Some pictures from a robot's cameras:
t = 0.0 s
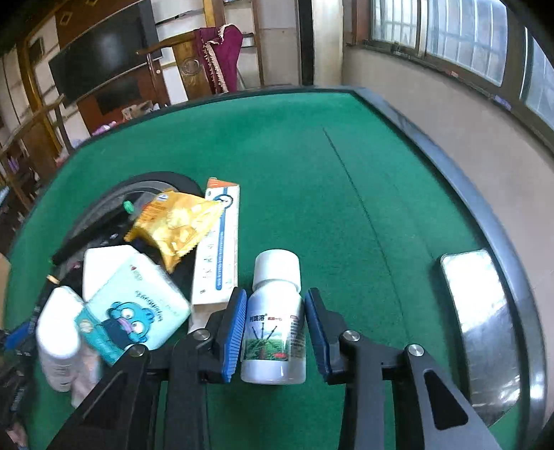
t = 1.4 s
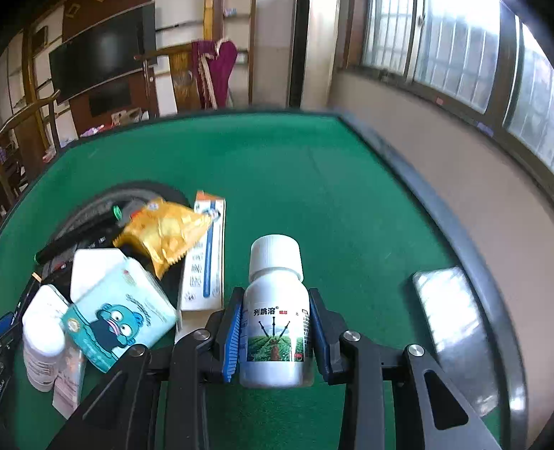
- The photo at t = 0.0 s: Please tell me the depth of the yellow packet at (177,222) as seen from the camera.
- About 16 cm
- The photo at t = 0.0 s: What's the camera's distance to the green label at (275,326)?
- About 8 cm
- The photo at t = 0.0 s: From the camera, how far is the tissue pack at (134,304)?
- About 11 cm
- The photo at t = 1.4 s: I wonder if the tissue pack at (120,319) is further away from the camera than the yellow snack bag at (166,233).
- No
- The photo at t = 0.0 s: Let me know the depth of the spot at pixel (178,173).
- About 26 cm
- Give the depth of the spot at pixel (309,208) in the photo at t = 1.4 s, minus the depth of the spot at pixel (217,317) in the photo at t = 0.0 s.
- 16 cm
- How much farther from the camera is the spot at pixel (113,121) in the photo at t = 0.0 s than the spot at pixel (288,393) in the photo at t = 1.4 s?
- 152 cm
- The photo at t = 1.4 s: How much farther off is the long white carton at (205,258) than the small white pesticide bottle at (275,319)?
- About 8 cm
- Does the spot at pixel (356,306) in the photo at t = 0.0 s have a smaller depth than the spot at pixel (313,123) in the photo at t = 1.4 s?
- Yes
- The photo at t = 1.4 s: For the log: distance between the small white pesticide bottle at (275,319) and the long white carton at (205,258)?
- About 10 cm
